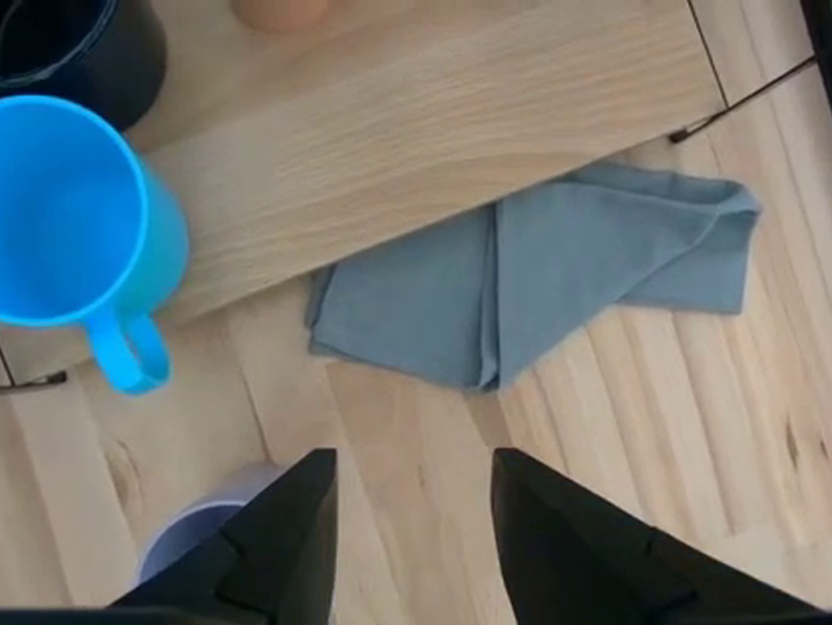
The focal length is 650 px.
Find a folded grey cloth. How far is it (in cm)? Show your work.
Pixel: (540, 269)
Opposite edges: (315, 351), (758, 207)
Size in the image = √((758 − 315)² + (351 − 207)²) = 466 px
True size ≈ 26.4 cm
Distance from the camera = focal length × true size ÷ size in the image = 650 × 26.4 ÷ 466 = 36.8 cm
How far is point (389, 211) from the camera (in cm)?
33.9
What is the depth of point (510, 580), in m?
0.098
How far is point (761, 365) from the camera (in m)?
0.392
